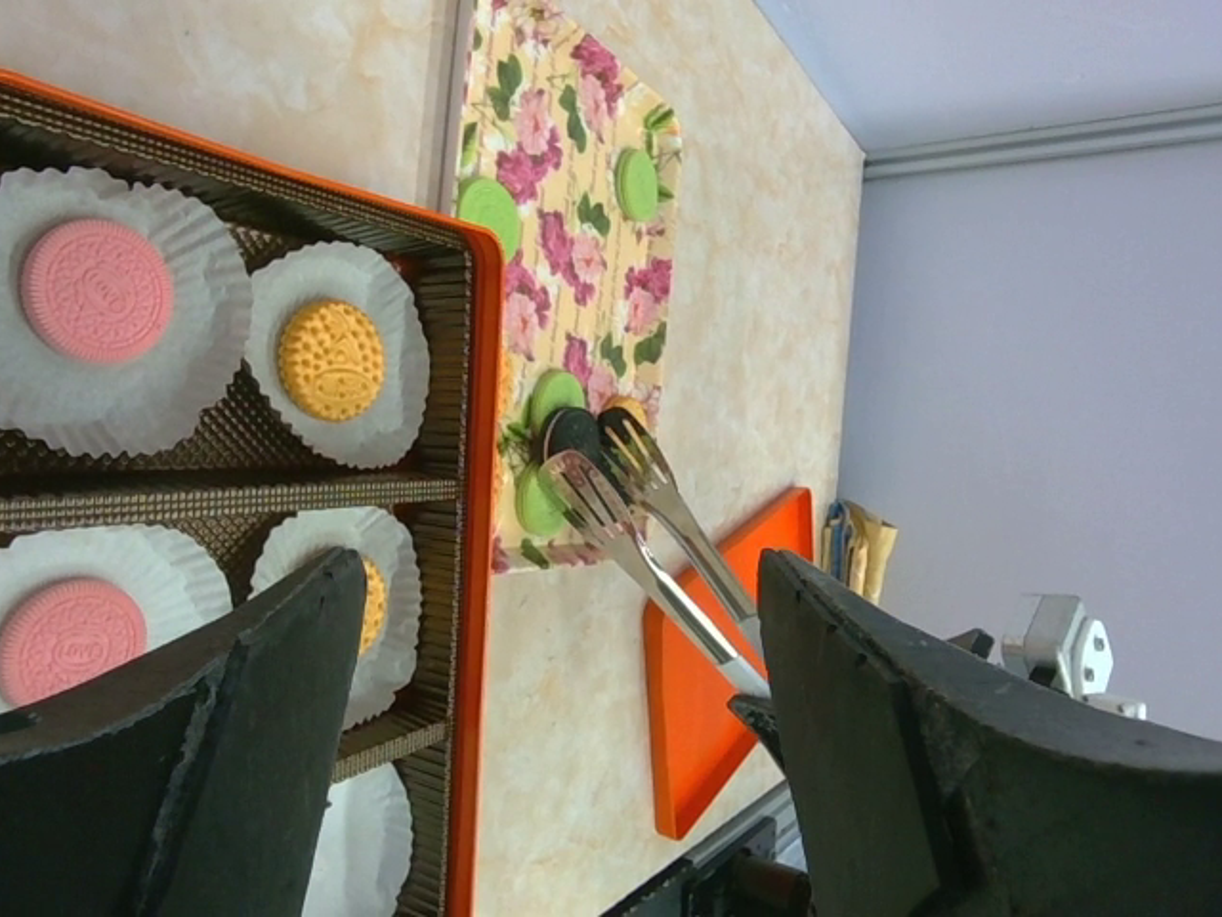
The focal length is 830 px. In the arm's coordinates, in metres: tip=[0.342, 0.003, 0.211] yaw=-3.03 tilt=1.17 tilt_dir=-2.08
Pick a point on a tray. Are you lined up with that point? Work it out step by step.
Tray: pixel (0, 486)
Where the gripper would land if it went straight down: (131, 515)
Gap right in the image ≈ -0.027 m
Gap up in the image ≈ 0.009 m
Image right, in the arm's axes = (cos(yaw), sin(yaw)) = (cos(-3.03), sin(-3.03)) = (-0.994, -0.111)
Image up, in the arm's axes = (-sin(yaw), cos(yaw)) = (0.111, -0.994)
Move = gap right × image right + gap up × image up = -0.027 × (-0.994, -0.111) + 0.009 × (0.111, -0.994) = (0.028, -0.006) m
Target = tip + move = (0.342, 0.003) + (0.028, -0.006) = (0.370, -0.003) m
Length of the move = √(0.028² + (-0.006)²) = 0.029 m
Lined up (within 0.02 m)? 0.029 ≥ 0.02, so no
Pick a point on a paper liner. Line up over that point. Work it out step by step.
Paper liner: pixel (107, 409)
Where the gripper would land if it went straight down: (131, 515)
Gap right in the image ≈ 0.009 m, after correcting for the viewing angle (in raw pixels, the point is left of the landing spot)
Gap up in the image ≈ 0.031 m
Image right, in the arm's axes = (cos(yaw), sin(yaw)) = (cos(-3.03), sin(-3.03)) = (-0.994, -0.111)
Image up, in the arm's axes = (-sin(yaw), cos(yaw)) = (0.111, -0.994)
Move = gap right × image right + gap up × image up = 0.009 × (-0.994, -0.111) + 0.031 × (0.111, -0.994) = (-0.006, -0.032) m
Target = tip + move = (0.342, 0.003) + (-0.006, -0.032) = (0.336, -0.029) m
Length of the move = √((-0.006)² + (-0.032)²) = 0.033 m
Lined up already (within 0.02 m)? 0.033 ≥ 0.02, so no
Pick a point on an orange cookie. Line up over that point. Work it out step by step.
Orange cookie: pixel (333, 358)
Where the gripper would land if it went straight down: (131, 515)
Gap right in the image ≈ 0.093 m
Gap up in the image ≈ 0.054 m
Image right, in the arm's axes = (cos(yaw), sin(yaw)) = (cos(-3.03), sin(-3.03)) = (-0.994, -0.111)
Image up, in the arm's axes = (-sin(yaw), cos(yaw)) = (0.111, -0.994)
Move = gap right × image right + gap up × image up = 0.093 × (-0.994, -0.111) + 0.054 × (0.111, -0.994) = (-0.086, -0.064) m
Target = tip + move = (0.342, 0.003) + (-0.086, -0.064) = (0.256, -0.061) m
Length of the move = √((-0.086)² + (-0.064)²) = 0.107 m
Lined up already (within 0.02 m)? 0.107 ≥ 0.02, so no
